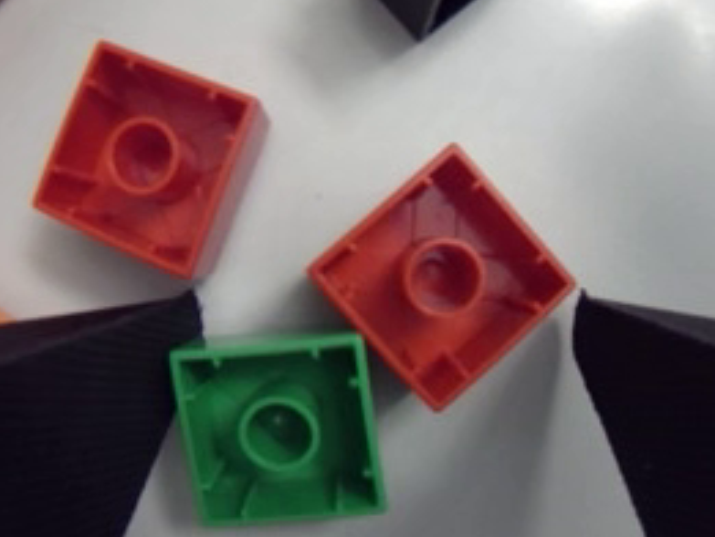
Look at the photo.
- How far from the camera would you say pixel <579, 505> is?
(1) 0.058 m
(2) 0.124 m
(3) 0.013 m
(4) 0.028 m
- 2
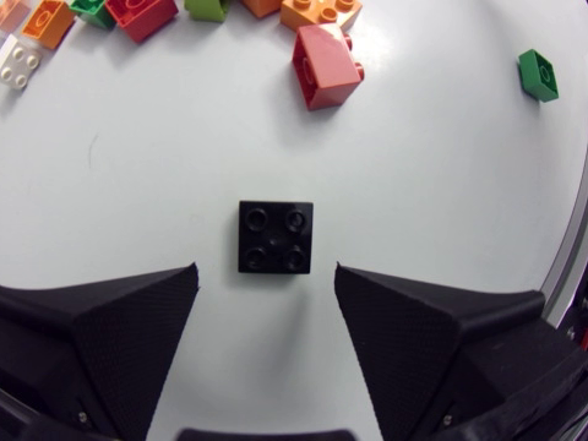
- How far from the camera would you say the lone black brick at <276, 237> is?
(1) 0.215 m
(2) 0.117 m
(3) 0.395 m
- 2
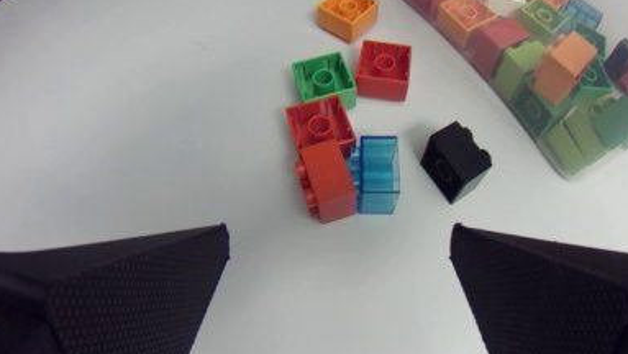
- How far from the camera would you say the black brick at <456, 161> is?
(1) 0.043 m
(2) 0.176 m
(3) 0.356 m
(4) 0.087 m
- 2
